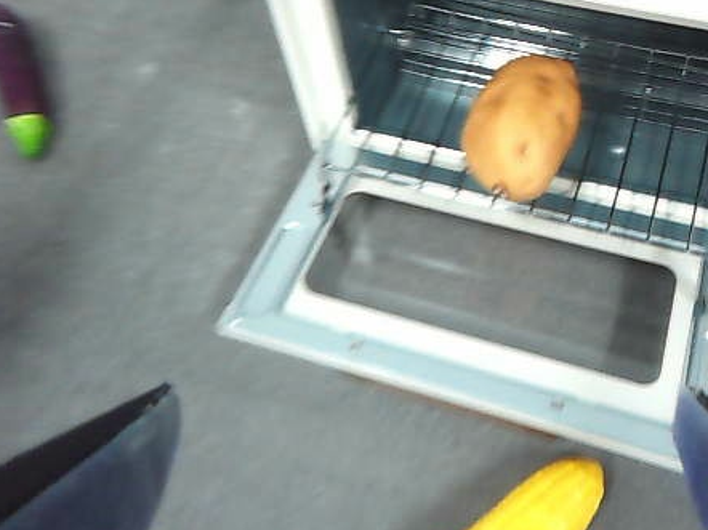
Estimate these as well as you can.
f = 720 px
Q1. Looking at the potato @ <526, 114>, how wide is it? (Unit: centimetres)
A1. About 6 cm

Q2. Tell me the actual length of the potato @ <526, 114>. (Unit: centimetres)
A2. About 8 cm

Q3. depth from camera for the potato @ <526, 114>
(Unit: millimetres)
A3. About 393 mm

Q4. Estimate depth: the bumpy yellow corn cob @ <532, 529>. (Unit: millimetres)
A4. About 370 mm

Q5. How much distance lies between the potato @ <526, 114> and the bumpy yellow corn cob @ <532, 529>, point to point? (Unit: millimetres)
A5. About 219 mm

